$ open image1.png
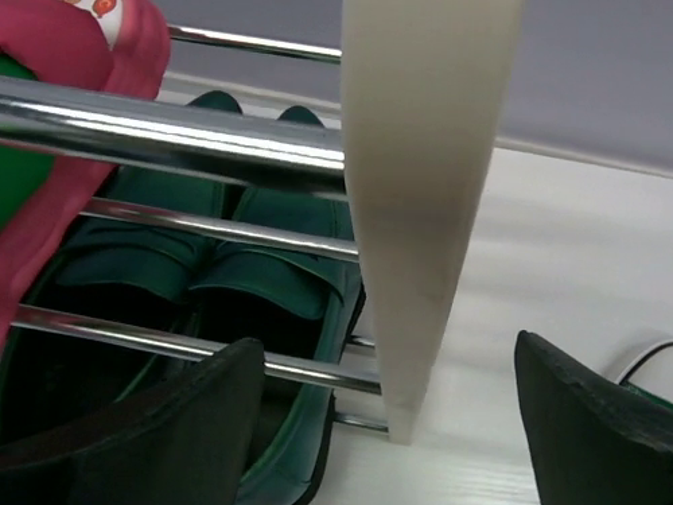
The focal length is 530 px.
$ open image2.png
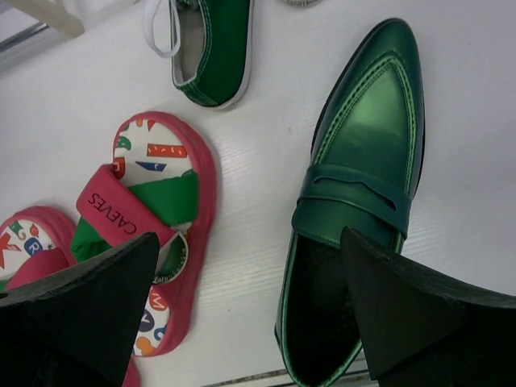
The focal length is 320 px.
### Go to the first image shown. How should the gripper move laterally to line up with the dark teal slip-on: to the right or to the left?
Left.

